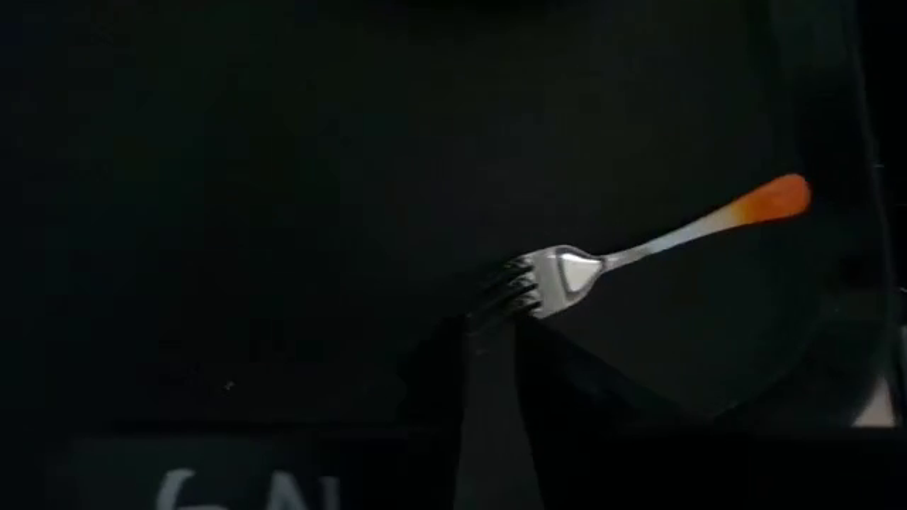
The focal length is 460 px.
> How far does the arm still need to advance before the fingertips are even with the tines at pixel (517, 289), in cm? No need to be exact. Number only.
4
